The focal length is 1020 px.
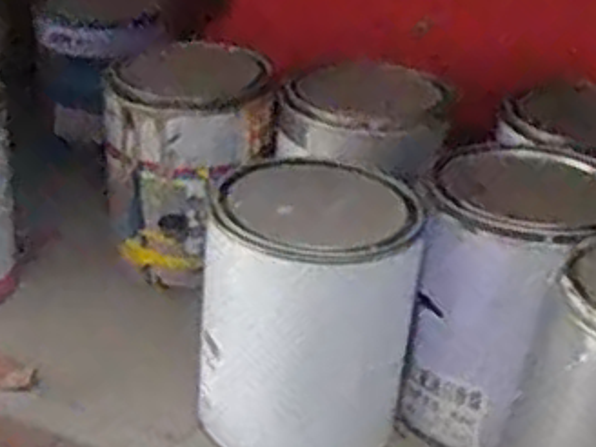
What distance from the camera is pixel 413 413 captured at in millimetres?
549

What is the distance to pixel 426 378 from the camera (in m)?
0.542

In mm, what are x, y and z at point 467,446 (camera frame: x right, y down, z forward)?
(87, 115, 535)

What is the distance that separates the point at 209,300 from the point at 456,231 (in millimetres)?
127

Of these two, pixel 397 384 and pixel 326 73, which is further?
pixel 326 73

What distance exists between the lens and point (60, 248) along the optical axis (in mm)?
643

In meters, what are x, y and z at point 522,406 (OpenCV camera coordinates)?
(0.100, 0.082, 0.468)

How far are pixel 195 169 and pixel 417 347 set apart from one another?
177 mm

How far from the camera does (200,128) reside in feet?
1.988

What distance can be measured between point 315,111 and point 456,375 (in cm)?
17.6

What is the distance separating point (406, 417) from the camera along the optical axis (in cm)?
55.1

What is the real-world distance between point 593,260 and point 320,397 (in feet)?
0.536

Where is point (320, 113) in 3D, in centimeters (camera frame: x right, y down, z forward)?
(1.3, -6.4, 60.2)

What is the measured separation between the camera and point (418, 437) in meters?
0.549

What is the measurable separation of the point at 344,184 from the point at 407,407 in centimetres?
12.4

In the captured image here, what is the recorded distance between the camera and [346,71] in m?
0.632

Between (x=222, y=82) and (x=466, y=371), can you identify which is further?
(x=222, y=82)

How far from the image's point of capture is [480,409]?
52.6 centimetres

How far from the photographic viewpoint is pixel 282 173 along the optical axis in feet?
1.754

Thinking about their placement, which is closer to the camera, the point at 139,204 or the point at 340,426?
the point at 340,426
